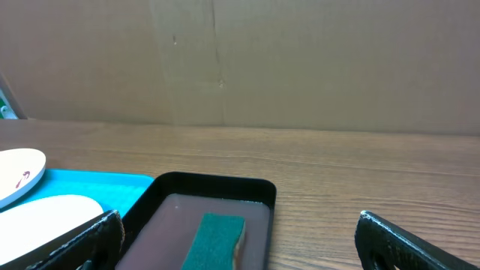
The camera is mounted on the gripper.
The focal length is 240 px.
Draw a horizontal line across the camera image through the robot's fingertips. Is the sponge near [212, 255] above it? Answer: No.
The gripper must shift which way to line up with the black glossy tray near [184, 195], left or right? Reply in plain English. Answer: With the gripper as reference, the black glossy tray near [184, 195] sits to the left.
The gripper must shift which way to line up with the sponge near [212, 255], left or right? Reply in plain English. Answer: With the gripper as reference, the sponge near [212, 255] sits to the left.
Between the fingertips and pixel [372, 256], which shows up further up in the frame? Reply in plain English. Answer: The fingertips are further up in the frame.
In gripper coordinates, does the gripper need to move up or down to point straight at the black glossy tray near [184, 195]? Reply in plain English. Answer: To aim directly at the black glossy tray near [184, 195], the end effector must shift, in its own frame, down.
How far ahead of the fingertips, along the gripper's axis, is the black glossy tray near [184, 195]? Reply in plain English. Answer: Depth-wise, along the approach, the black glossy tray near [184, 195] lies in front of the fingers by 24.4 cm.
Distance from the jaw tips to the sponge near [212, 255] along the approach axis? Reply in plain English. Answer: Along the tool axis, the sponge near [212, 255] sits beyond the tool tip by 10.8 cm.
